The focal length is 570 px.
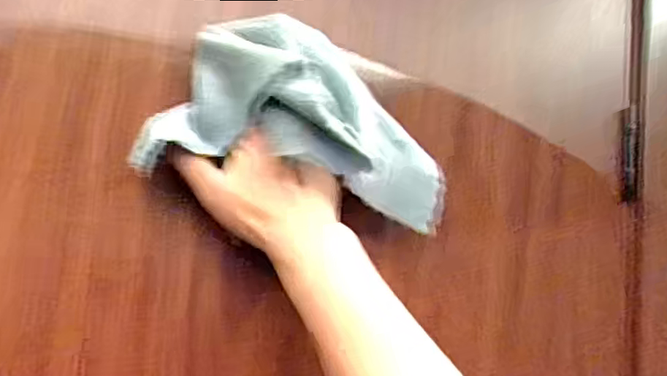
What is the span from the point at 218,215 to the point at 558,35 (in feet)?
1.399

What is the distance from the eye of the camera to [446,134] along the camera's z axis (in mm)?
533

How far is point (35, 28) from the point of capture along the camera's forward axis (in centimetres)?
40.6

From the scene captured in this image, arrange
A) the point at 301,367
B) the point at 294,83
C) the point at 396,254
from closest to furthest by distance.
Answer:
the point at 294,83 < the point at 301,367 < the point at 396,254

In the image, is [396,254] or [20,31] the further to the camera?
[396,254]

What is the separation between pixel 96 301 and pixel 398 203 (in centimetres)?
23.2

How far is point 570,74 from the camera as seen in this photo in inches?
24.47

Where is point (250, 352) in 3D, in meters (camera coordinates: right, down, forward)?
(-0.064, 0.126, 0.437)

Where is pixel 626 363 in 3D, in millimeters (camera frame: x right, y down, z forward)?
(294, 176, 577)

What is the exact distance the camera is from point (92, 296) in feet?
1.303

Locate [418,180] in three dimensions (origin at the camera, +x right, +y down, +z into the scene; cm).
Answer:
(6.8, -0.6, 46.0)

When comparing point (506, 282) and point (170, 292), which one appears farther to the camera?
point (506, 282)

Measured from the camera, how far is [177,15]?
45.0cm

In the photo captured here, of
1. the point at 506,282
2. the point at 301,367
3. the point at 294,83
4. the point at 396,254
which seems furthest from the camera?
the point at 506,282

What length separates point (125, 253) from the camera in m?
0.409

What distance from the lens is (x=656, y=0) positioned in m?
0.674

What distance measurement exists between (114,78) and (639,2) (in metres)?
0.550

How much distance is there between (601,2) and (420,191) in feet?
1.112

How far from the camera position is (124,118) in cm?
42.2

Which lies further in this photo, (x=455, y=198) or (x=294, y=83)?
(x=455, y=198)

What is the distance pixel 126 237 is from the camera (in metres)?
0.411

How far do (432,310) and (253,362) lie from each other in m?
0.161

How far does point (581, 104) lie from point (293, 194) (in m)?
0.380
